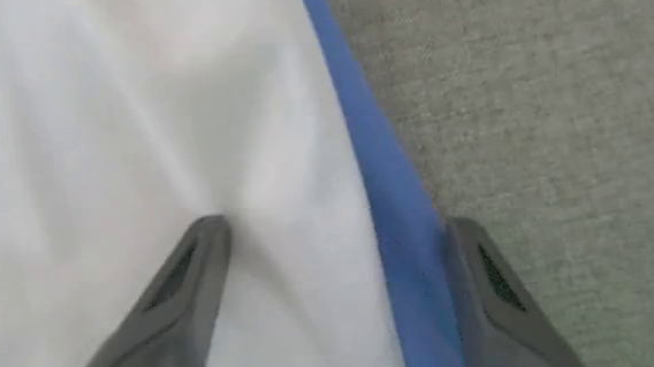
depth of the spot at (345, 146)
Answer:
Close to 0.106 meters.
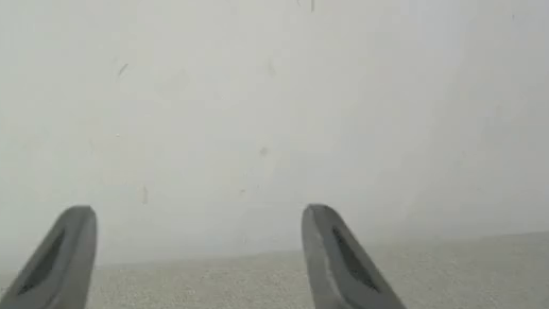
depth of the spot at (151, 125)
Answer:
Close to 0.430 meters.
